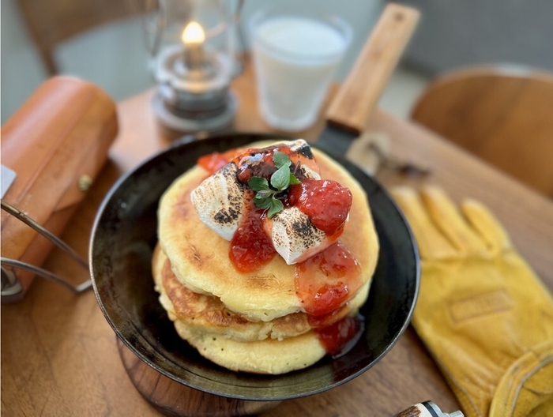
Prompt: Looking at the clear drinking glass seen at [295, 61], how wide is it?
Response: approx. 70 millimetres

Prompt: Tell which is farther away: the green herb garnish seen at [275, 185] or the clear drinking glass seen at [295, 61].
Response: the clear drinking glass

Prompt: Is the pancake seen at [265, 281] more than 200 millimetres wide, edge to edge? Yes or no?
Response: no

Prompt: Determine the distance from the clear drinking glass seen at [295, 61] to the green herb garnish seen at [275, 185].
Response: approx. 183 millimetres

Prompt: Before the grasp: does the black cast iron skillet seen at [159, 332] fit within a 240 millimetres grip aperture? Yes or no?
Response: yes

